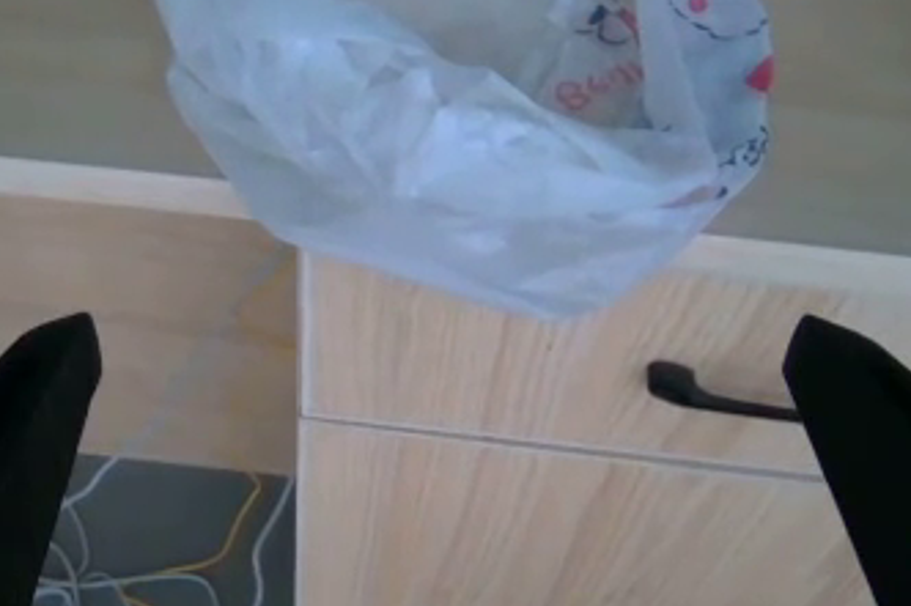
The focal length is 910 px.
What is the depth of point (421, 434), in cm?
47.0
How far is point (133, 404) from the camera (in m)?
1.25
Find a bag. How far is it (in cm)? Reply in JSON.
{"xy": [473, 69], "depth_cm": 28.1}
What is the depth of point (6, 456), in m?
0.10
